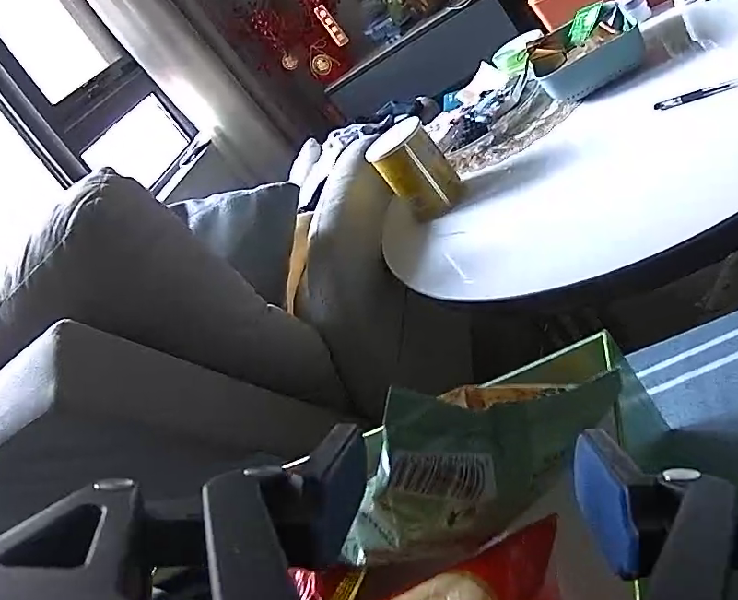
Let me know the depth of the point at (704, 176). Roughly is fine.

0.57 m

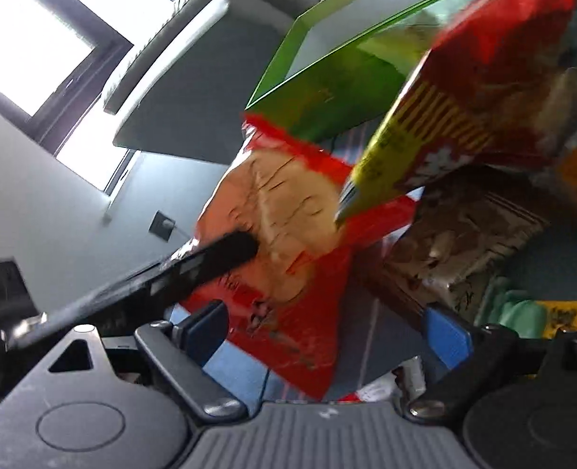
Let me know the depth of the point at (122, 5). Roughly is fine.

1.34 m

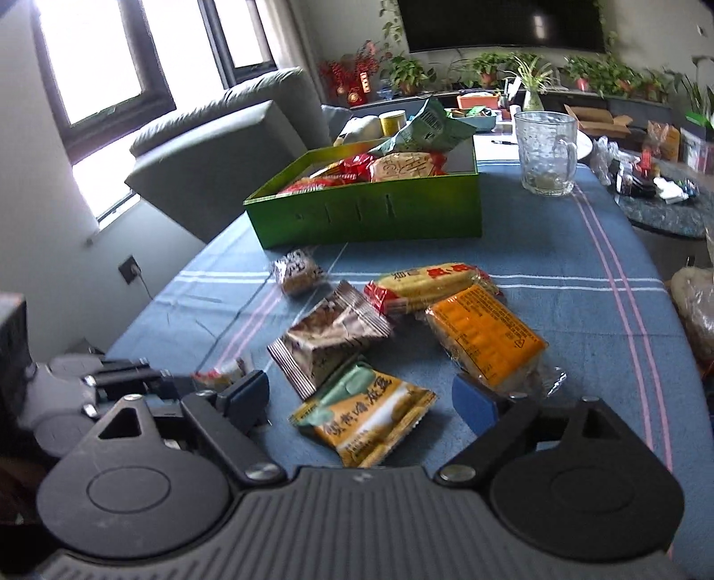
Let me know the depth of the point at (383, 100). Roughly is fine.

2.23 m

